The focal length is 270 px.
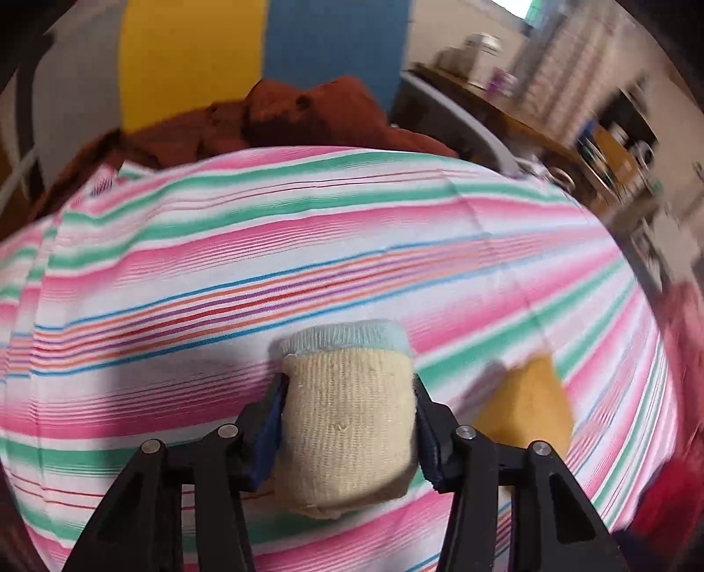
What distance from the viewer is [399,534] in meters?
0.095

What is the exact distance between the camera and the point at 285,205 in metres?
0.174

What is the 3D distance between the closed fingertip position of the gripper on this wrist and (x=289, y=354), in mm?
36

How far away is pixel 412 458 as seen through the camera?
0.079m

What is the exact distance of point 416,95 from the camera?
506mm

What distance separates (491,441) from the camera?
6.9cm

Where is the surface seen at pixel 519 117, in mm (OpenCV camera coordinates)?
(512, -560, 524)

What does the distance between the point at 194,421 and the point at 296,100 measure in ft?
1.071

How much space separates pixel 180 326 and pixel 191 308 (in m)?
0.012

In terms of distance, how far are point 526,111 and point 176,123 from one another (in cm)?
121.7

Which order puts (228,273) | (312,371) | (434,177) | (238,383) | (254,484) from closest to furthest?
(254,484)
(312,371)
(238,383)
(228,273)
(434,177)

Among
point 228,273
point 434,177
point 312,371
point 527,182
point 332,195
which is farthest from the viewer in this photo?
point 527,182

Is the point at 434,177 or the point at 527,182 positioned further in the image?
the point at 527,182

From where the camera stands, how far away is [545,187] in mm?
297

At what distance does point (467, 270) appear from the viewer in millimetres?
179

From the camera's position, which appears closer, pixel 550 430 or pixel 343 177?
pixel 550 430

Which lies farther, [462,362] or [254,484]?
[462,362]

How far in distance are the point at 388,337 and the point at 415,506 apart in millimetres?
88

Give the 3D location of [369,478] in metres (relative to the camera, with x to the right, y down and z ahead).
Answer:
(0.007, 0.053, 0.071)

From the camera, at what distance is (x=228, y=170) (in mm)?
182

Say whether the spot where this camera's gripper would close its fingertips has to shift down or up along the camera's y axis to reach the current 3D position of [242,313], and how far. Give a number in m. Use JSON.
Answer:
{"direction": "up", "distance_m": 0.031}

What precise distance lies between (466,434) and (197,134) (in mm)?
595

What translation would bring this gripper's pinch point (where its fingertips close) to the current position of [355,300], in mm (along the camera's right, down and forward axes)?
(5, -39, 21)

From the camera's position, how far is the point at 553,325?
17.5 centimetres

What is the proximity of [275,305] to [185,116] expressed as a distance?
24.00 inches

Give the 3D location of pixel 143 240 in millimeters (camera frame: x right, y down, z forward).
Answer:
(-134, -44, 139)

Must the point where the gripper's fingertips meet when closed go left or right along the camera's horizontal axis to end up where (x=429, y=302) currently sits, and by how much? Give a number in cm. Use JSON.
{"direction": "right", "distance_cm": 5.1}
